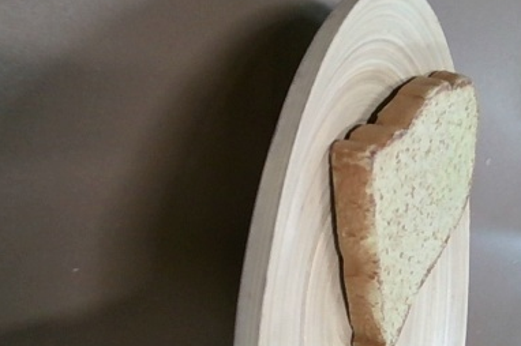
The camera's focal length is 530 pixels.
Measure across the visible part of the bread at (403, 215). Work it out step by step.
Actual size: about 12.2 cm
Endpoints: (403, 85), (403, 322)
Size in the image = 322 - 85 = 237 px
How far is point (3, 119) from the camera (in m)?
0.150
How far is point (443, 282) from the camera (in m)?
0.356
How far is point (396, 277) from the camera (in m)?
0.259
